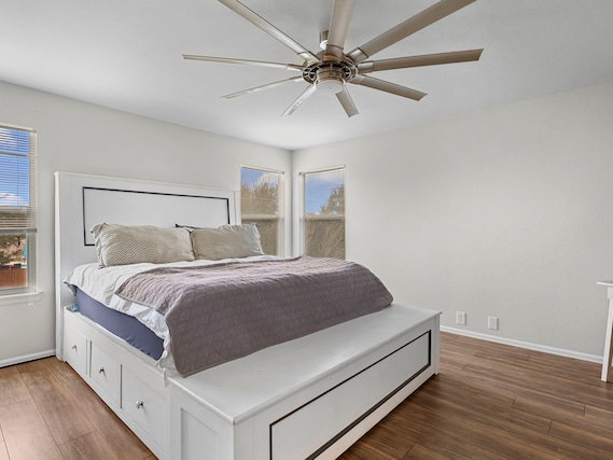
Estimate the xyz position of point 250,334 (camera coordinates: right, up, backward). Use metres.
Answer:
(-0.30, -0.55, -1.78)

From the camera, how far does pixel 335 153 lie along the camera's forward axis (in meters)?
4.74

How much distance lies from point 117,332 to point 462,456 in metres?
2.02

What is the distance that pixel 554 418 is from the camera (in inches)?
82.4

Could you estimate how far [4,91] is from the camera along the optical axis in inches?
106

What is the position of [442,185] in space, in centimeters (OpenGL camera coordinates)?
(148, 48, -380)

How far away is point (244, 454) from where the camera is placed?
1270 millimetres

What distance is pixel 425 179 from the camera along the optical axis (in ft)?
12.9

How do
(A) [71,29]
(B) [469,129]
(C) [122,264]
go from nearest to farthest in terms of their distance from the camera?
(A) [71,29] < (C) [122,264] < (B) [469,129]

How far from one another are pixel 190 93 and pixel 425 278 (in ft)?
10.2

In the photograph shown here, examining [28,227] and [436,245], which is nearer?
[28,227]

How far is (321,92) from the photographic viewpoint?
2.03 meters

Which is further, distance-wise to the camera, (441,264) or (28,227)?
(441,264)

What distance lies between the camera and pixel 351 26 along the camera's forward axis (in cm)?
201

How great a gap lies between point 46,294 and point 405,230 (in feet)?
12.1

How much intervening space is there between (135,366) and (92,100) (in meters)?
2.58

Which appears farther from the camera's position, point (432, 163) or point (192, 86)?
point (432, 163)

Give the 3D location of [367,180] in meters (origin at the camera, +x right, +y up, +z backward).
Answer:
(0.78, 0.63, -4.41)

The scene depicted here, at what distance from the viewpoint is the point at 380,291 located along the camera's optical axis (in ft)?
9.01

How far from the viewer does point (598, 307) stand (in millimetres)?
2977

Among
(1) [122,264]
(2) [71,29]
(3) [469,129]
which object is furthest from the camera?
(3) [469,129]

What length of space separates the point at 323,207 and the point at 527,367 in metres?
3.00

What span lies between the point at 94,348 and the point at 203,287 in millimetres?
1194
